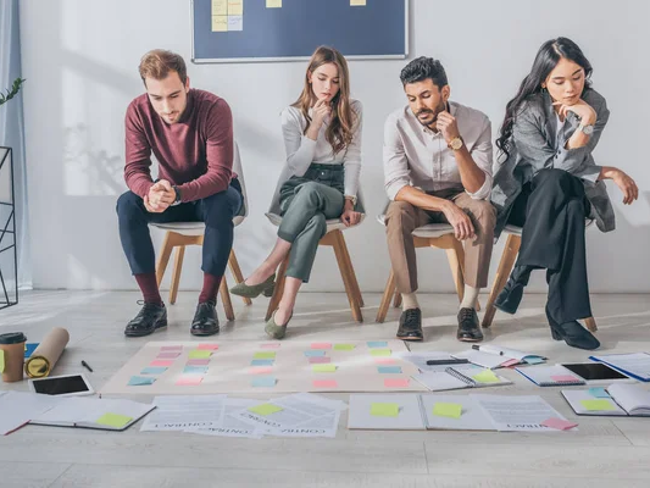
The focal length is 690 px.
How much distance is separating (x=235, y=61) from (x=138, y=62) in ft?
1.61

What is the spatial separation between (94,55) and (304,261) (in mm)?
1740

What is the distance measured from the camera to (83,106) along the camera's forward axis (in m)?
3.44

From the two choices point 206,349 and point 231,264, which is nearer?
point 206,349

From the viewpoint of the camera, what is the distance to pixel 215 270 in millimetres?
2568

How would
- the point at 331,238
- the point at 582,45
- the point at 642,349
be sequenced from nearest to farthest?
the point at 642,349
the point at 331,238
the point at 582,45

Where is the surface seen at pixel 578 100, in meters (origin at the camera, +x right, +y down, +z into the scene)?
(0.89, -0.50, 2.40)

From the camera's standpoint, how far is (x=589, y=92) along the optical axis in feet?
8.04

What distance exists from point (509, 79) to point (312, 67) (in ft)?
3.61

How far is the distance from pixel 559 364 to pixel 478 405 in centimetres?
49

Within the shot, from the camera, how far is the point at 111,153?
344cm

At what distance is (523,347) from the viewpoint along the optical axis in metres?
2.31

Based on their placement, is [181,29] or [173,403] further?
[181,29]

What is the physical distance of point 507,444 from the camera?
147 centimetres

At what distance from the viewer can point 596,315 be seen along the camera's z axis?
282 centimetres

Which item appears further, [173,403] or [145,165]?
[145,165]

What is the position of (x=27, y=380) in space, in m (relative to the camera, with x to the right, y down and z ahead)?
(-0.84, 0.38, 1.95)

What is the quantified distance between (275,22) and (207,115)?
3.01 ft

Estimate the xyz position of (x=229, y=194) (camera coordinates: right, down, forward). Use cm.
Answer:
(-36, -19, 261)

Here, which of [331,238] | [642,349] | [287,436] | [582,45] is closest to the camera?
[287,436]

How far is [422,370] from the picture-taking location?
2008 mm

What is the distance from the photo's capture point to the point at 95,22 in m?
3.40

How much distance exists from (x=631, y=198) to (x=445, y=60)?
4.05 feet
